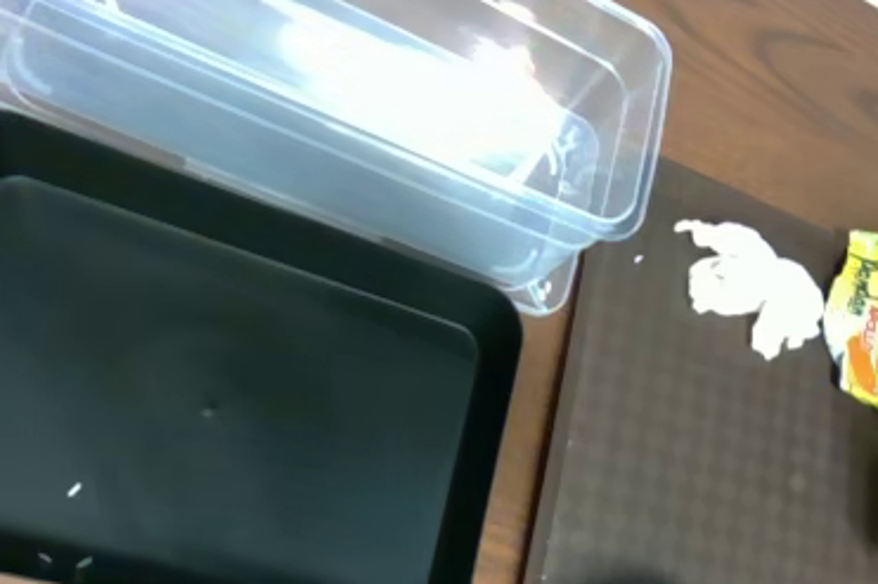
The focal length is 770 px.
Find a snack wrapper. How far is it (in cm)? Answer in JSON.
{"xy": [872, 287], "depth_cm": 52.0}
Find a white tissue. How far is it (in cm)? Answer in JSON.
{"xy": [744, 280], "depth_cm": 49.5}
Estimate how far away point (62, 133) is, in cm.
34.1
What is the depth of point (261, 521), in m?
0.362
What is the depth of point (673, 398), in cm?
46.3
